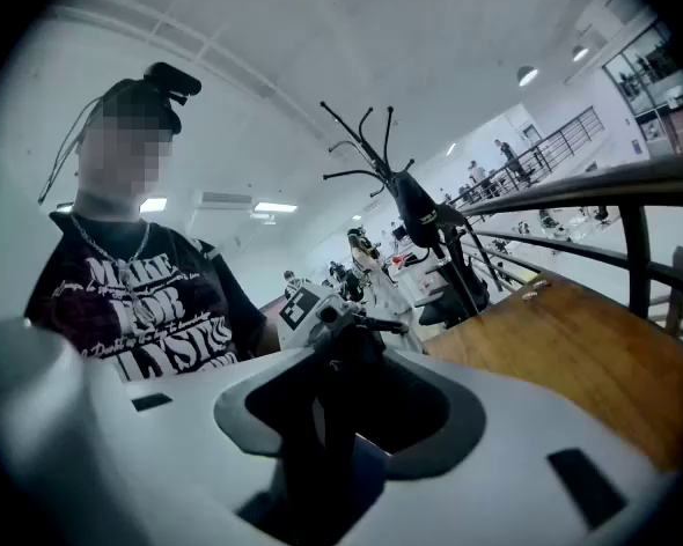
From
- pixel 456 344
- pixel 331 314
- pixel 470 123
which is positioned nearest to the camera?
pixel 331 314

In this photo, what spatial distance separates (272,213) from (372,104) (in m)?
2.955

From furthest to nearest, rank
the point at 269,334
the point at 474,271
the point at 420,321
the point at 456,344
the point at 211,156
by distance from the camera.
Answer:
the point at 211,156 → the point at 420,321 → the point at 474,271 → the point at 456,344 → the point at 269,334

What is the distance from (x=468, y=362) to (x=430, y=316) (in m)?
0.959

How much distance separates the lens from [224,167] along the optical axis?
220.6 cm

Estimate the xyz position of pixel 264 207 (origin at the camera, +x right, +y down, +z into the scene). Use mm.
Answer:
(-1447, -1210, 2998)

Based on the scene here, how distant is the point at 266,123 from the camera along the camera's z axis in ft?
6.371

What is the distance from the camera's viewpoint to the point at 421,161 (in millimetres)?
3577

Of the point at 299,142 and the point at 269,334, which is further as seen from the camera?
the point at 299,142

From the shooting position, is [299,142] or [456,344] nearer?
[456,344]

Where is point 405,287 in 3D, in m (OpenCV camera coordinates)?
(0.833, 0.193, 2.182)

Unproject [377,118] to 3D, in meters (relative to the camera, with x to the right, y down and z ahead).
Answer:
(0.730, -3.180, 2.804)

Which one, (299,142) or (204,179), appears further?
(299,142)

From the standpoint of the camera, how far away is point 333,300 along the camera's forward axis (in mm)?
187

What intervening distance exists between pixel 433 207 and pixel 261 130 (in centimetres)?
283.1

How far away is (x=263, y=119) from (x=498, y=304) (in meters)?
3.159

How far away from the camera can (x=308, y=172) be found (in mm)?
3631

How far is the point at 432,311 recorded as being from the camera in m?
1.296

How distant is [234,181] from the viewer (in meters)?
2.616

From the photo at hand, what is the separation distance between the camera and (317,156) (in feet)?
10.762

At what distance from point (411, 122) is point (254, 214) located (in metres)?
3.777

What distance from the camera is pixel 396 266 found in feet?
7.356

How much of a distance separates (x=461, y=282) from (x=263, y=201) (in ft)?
10.482
